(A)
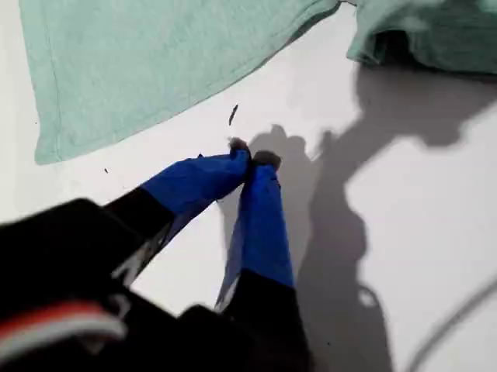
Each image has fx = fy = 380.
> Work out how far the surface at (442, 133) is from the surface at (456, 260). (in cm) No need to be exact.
~5 cm
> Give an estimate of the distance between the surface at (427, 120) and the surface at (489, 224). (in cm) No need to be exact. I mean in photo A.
~4 cm
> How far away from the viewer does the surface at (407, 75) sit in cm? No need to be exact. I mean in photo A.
~14 cm
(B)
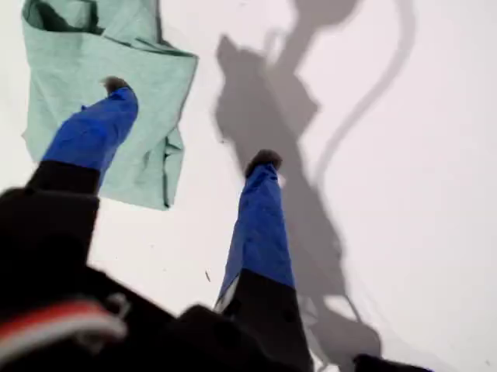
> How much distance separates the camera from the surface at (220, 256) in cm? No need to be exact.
~32 cm
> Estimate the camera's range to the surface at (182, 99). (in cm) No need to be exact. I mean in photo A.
~20 cm
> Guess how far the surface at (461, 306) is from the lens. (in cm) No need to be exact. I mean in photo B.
~27 cm
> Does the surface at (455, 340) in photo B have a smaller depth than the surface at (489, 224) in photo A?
No
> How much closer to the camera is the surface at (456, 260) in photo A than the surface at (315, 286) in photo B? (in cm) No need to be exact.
16 cm
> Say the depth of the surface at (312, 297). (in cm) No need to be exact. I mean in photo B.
~31 cm
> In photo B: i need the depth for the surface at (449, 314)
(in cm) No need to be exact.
~28 cm
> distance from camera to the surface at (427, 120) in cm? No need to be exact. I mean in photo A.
~14 cm
